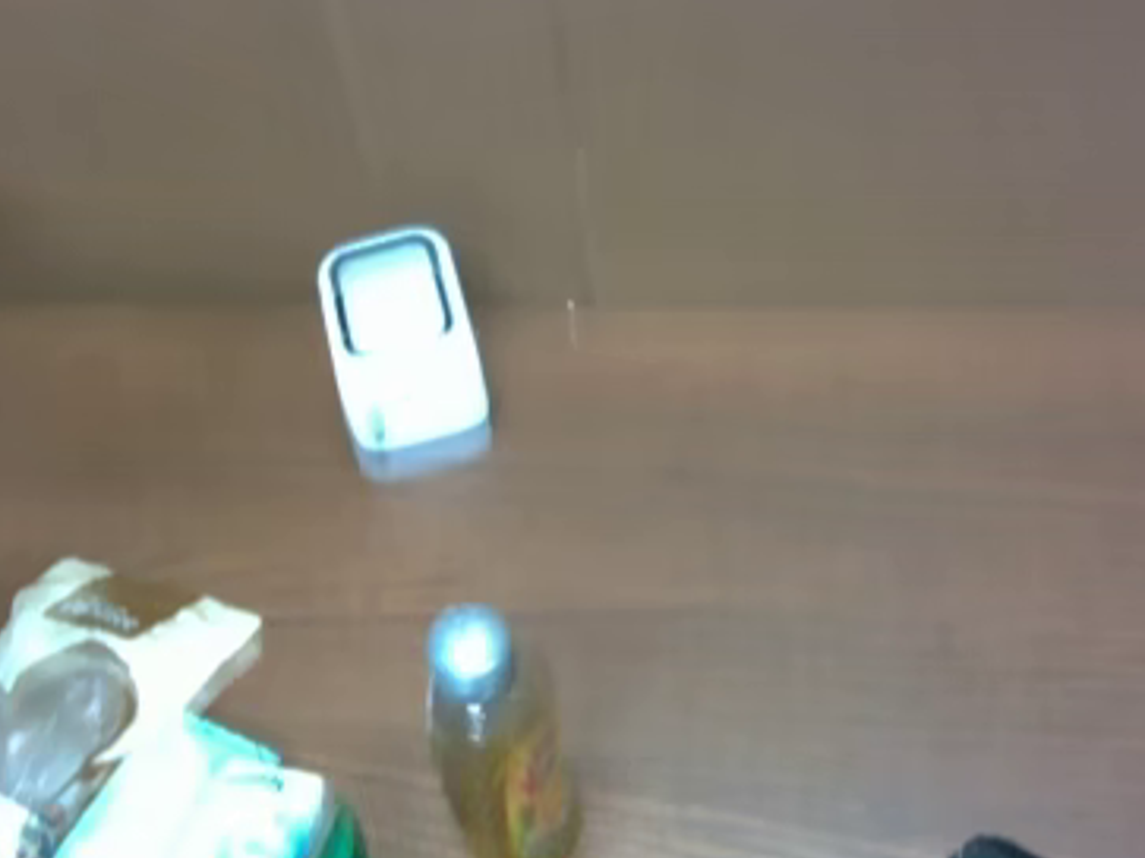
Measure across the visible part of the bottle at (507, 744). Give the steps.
Real size ≈ 4.7 cm
Edges: (437, 761), (557, 733)
Size in pixels = √((557 − 437)² + (761 − 733)²) = 123 px
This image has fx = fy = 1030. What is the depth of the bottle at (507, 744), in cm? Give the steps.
Depth = focal length × real size / size in pixels = 1030 × 4.7 / 123 = 39.4 cm
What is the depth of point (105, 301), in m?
0.87
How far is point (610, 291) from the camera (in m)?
0.72
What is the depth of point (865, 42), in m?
0.55
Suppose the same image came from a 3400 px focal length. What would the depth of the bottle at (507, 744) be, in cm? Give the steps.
Depth = focal length × real size / size in pixels = 3400 × 4.7 / 123 = 129.9 cm
